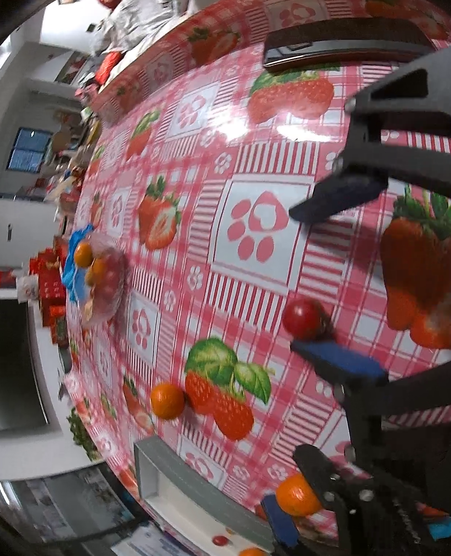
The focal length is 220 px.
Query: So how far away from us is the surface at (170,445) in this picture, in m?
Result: About 0.215 m.
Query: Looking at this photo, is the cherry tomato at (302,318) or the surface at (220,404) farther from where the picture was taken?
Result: The surface at (220,404) sits farther back.
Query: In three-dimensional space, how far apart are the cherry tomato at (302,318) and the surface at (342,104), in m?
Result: Roughly 0.144 m.
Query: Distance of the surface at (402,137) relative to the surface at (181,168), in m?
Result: Estimated: 0.193 m.
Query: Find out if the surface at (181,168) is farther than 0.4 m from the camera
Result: no
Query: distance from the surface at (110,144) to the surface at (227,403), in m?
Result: Around 0.514 m, point to point.
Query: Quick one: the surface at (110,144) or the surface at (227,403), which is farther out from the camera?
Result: I'd go with the surface at (110,144).
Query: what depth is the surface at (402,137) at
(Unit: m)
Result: It's roughly 0.080 m from the lens.
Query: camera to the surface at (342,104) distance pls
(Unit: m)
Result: 0.102 m.
